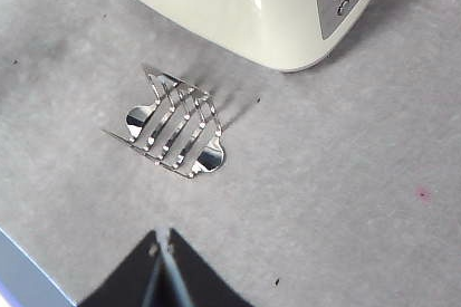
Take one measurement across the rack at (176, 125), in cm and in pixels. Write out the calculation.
Actual size ≈ 8.6 cm
Edge pixels: (156, 163), (200, 88)
Size in pixels = √((200 − 156)² + (163 − 88)²) = 87 px
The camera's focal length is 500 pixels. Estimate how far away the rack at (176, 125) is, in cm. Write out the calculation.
Distance from the camera = focal length × actual size / size in pixels = 500 × 8.6 / 87 = 49.4 cm
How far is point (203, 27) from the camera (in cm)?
46.7
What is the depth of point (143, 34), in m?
0.547
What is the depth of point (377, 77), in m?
0.438
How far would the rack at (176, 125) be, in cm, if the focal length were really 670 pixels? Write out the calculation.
Distance from the camera = focal length × actual size / size in pixels = 670 × 8.6 / 87 = 66.2 cm
